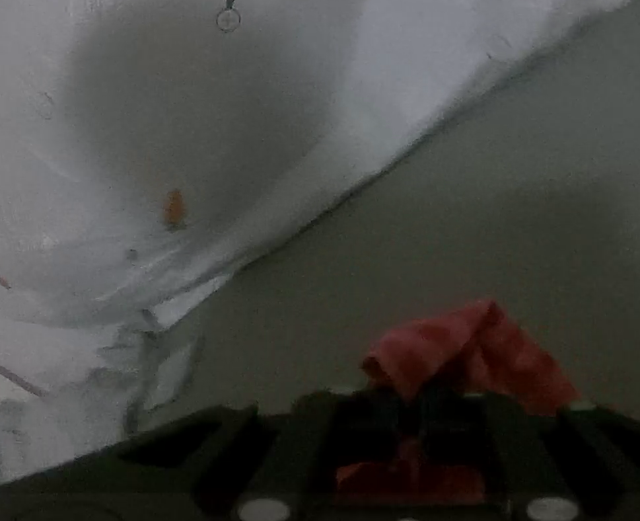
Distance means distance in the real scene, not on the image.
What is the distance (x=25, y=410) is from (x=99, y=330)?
219 millimetres

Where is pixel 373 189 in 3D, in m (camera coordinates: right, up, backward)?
(0.066, 0.089, -0.612)

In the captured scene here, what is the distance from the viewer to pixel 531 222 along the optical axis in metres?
0.350

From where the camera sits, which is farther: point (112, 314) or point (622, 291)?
point (112, 314)

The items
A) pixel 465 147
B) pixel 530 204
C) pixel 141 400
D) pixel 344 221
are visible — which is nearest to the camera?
pixel 530 204

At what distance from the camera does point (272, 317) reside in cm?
58.1

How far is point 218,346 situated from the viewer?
644 mm

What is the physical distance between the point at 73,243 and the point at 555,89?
0.706m

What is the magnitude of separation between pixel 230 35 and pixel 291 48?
0.233 ft

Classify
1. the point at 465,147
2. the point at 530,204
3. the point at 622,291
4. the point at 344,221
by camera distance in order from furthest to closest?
the point at 344,221
the point at 465,147
the point at 530,204
the point at 622,291

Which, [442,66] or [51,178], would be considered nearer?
[442,66]

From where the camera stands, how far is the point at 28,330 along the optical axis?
904 millimetres

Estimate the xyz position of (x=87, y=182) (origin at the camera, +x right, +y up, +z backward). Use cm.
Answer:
(-33.6, 10.7, -64.4)

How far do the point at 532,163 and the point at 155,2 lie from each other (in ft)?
1.449

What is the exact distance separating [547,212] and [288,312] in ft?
1.024

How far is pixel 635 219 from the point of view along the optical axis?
0.894 ft

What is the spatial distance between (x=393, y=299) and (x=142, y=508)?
37.4cm

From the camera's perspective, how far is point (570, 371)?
243 millimetres

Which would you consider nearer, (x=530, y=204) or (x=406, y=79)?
(x=530, y=204)

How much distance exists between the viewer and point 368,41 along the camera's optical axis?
0.513 m

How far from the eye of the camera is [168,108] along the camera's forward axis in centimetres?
56.8

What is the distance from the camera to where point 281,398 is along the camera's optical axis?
0.452 metres

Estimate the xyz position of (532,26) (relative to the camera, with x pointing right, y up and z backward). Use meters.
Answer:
(0.231, 0.269, -0.477)
